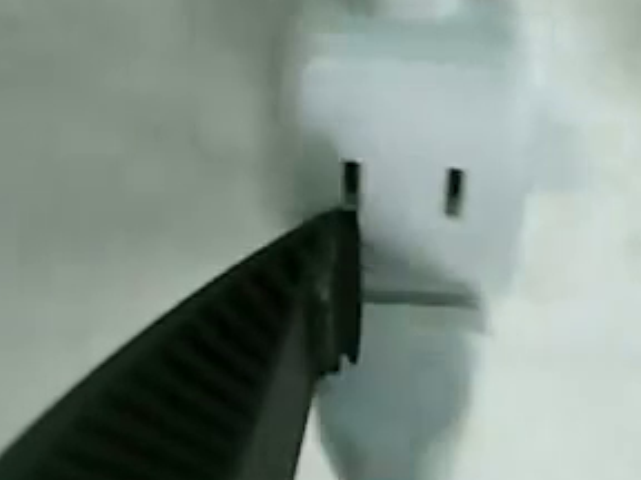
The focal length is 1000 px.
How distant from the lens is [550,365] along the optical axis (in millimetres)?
157

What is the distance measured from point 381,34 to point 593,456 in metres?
0.083

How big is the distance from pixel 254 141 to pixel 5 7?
37 mm

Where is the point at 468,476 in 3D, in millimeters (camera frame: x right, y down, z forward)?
(25, 39, 171)

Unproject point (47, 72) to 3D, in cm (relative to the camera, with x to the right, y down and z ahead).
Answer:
(-3.8, -2.3, 14.2)

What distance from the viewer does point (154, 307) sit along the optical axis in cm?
16.2

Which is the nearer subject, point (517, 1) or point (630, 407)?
point (517, 1)

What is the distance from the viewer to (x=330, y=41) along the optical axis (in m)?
0.123

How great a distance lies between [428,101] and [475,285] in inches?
1.05

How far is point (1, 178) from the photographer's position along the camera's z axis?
0.502 feet

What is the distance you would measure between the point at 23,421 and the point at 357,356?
75 millimetres

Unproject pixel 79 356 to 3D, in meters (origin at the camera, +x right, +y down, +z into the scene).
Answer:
(-0.038, 0.018, 0.169)

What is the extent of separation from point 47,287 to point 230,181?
0.036 metres

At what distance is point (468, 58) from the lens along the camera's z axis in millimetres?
121

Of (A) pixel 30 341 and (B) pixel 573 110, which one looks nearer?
(B) pixel 573 110

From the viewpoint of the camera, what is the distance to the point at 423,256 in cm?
13.4

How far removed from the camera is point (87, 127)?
146 mm

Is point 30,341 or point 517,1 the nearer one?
point 517,1

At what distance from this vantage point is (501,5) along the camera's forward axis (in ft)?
0.409

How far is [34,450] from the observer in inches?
3.70
